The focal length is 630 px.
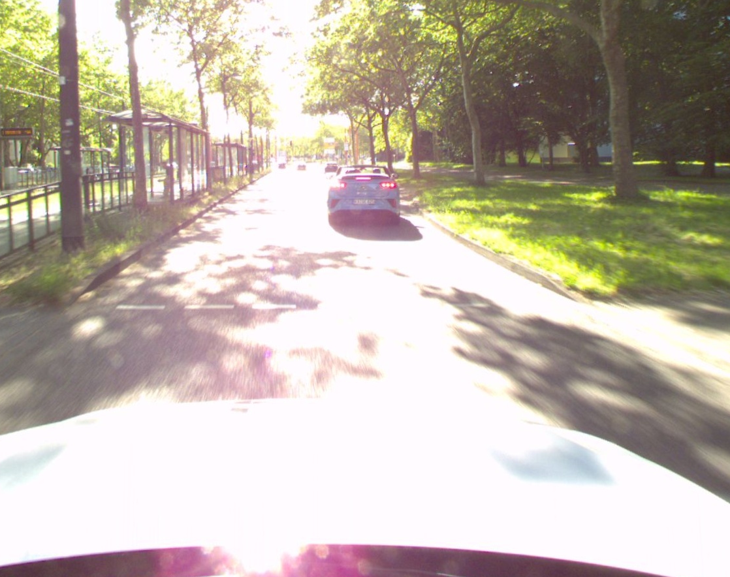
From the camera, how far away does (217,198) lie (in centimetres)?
2288

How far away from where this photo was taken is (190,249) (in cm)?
1077

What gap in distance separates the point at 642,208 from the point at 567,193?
572cm

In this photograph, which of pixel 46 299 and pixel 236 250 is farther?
pixel 236 250

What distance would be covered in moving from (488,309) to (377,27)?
25067 mm

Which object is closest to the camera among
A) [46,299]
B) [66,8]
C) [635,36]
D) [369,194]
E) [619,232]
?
[46,299]

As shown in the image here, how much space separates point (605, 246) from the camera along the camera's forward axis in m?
10.0

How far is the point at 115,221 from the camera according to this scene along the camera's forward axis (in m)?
11.2

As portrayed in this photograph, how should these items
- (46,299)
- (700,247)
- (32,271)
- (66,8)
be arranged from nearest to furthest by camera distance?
(46,299)
(32,271)
(66,8)
(700,247)

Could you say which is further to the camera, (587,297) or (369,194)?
(369,194)

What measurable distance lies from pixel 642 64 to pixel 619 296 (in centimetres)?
2478

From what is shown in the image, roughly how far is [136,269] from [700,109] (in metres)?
25.0

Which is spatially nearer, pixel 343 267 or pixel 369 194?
pixel 343 267

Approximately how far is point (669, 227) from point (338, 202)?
6.53 m

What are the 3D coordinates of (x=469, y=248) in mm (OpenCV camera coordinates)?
(1724, -728, 11471)

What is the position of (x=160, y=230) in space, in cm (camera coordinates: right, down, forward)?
(-407, -109, 1208)

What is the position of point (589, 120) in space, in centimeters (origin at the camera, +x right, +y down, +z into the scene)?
(1055, -805, 3134)

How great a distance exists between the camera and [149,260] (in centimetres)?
949

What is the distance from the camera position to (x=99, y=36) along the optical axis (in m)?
45.2

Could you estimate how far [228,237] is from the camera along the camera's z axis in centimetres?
1261

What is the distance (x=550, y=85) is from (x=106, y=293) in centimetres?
3841

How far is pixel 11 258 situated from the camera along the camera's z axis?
28.4 ft

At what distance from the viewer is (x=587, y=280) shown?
783 centimetres
